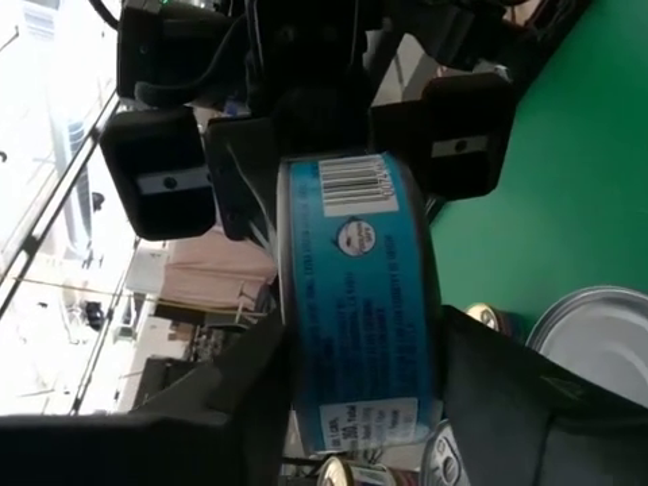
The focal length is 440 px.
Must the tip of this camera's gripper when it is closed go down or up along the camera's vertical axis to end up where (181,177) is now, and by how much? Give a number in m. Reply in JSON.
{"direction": "up", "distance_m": 0.049}

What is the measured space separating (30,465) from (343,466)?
337 mm

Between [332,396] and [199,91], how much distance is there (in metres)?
0.21

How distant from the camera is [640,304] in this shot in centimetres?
14.8

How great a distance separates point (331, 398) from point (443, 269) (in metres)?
0.64

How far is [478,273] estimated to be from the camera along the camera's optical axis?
609 millimetres

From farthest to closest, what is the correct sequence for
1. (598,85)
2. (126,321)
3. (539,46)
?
(126,321) > (539,46) > (598,85)

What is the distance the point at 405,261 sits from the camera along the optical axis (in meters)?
0.09

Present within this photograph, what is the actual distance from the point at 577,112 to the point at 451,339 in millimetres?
507

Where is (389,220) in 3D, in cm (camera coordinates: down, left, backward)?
(-0.5, -1.4, -9.2)

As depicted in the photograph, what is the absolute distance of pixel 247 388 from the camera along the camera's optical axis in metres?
0.06

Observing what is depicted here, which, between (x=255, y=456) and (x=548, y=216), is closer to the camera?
(x=255, y=456)

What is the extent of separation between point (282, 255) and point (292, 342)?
1.8 cm

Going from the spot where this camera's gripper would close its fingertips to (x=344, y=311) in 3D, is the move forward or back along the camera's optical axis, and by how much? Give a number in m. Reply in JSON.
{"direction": "back", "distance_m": 0.023}

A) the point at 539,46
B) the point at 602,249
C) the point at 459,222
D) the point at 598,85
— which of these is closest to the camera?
the point at 602,249

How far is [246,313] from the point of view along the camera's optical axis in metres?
5.20

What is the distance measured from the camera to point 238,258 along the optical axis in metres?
5.72

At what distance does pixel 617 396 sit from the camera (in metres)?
0.06

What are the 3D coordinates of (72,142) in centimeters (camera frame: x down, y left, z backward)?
(-86.1, 216.0, -373.2)

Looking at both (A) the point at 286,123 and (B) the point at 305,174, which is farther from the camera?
(A) the point at 286,123

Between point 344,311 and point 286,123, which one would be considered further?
point 286,123

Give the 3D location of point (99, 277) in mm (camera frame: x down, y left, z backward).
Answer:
(367, 2395, -4634)

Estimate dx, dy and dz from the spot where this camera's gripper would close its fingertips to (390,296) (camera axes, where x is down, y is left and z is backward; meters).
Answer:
(-0.009, -0.003, 0.022)

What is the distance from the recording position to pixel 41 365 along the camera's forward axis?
12.891ft

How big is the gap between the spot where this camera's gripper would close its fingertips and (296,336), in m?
0.03

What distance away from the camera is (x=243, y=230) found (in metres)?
0.18
